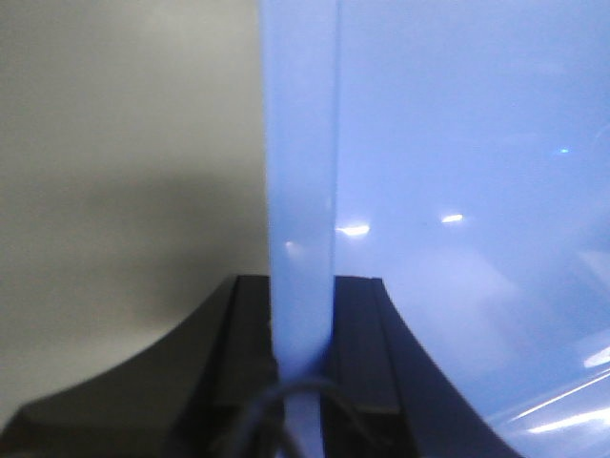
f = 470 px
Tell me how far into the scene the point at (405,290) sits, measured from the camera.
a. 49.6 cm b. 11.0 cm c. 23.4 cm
c.
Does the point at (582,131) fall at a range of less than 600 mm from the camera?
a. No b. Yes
b.
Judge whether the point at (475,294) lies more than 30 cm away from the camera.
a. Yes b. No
b.
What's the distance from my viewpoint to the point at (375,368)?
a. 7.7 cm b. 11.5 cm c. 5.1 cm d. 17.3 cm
a.
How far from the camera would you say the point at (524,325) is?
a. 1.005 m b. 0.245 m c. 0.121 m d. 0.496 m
b.
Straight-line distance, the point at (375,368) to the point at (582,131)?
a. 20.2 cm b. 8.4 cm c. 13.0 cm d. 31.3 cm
a.
